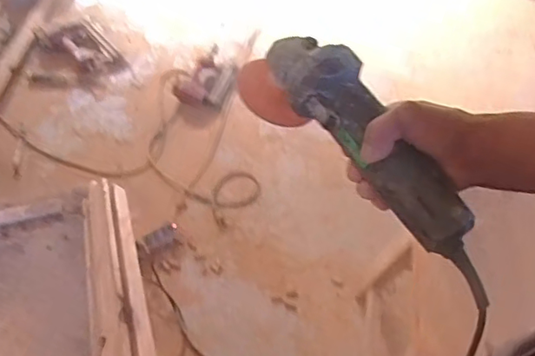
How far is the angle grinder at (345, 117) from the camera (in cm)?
55.0
